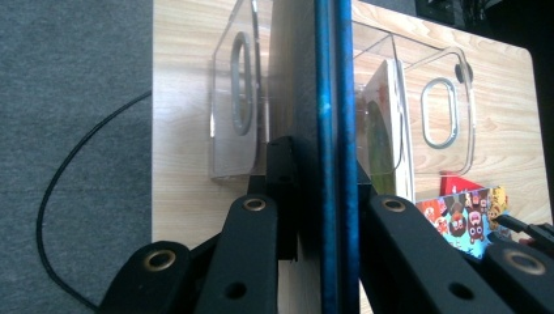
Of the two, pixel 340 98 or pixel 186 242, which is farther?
pixel 186 242

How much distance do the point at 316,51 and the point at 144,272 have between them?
2.36 inches

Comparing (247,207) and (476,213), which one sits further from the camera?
(476,213)

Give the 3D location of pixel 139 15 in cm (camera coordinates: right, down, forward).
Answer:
(-45.7, -47.0, 93.3)

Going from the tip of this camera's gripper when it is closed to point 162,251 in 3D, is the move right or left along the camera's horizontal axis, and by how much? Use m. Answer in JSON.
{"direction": "left", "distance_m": 0.035}

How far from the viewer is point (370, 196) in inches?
3.09

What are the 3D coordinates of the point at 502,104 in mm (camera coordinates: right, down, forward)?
(468, -110, 584)

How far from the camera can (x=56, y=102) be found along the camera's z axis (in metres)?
0.815

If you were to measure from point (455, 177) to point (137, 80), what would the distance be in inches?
35.87

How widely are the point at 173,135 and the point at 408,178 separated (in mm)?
250

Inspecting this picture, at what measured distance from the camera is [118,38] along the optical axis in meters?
0.901

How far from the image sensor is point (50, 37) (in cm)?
82.6

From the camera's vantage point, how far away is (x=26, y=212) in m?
0.762

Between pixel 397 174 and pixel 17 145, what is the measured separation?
0.962 meters

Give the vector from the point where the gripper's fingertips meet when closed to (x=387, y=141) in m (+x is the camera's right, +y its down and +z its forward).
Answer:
(0.103, -0.017, 0.179)

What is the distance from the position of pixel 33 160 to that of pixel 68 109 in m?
0.169

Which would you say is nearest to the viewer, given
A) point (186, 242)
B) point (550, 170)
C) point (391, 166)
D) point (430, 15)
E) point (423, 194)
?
point (391, 166)

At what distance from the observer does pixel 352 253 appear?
2.49 inches

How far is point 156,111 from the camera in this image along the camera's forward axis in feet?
1.007

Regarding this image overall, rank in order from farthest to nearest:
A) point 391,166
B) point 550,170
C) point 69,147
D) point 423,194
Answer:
point 69,147 → point 550,170 → point 423,194 → point 391,166

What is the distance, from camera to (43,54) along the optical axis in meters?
0.815

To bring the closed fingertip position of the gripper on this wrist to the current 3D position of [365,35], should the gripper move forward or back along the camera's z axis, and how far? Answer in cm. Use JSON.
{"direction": "forward", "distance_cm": 17.6}

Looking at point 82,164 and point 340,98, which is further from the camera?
point 82,164

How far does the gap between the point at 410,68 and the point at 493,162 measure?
350mm

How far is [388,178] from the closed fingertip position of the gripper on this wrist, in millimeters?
212

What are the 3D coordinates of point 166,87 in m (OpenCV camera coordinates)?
(-0.122, -0.078, 0.313)

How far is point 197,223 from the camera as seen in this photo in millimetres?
312
